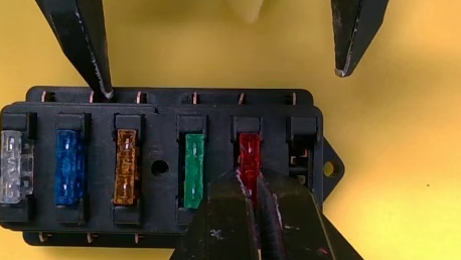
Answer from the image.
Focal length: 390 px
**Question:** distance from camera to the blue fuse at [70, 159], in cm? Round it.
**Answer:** Maybe 11 cm.

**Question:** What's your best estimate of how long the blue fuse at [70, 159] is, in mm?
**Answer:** Probably 21 mm.

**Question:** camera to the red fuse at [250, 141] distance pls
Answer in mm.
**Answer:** It's 110 mm away.

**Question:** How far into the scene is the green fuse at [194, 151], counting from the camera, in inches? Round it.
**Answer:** Around 4 in.

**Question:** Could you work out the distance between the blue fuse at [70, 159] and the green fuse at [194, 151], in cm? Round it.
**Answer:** Estimated: 3 cm.

